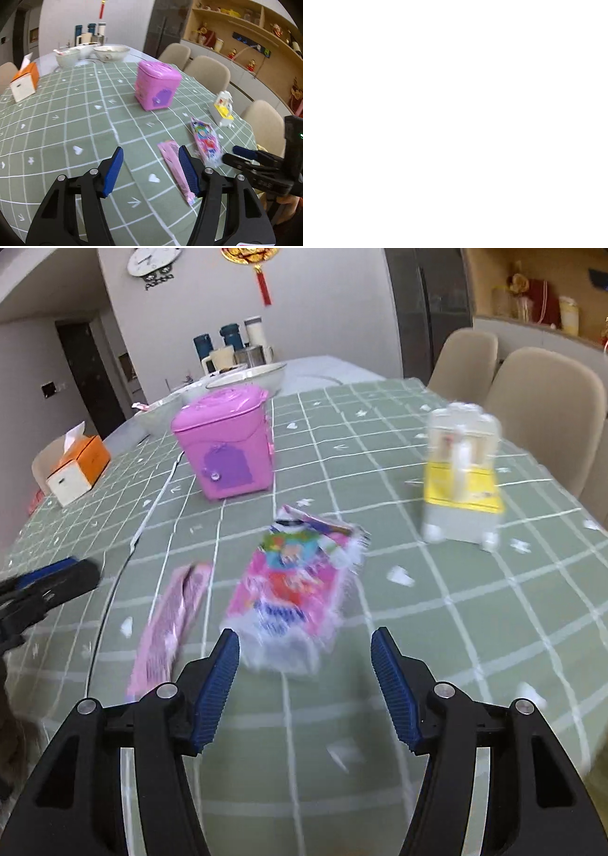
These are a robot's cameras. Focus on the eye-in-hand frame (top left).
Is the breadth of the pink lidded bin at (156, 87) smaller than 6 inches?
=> Yes.
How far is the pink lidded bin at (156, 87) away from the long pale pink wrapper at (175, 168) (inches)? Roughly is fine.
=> 6 inches.
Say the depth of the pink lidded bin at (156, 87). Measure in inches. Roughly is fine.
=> 8 inches.
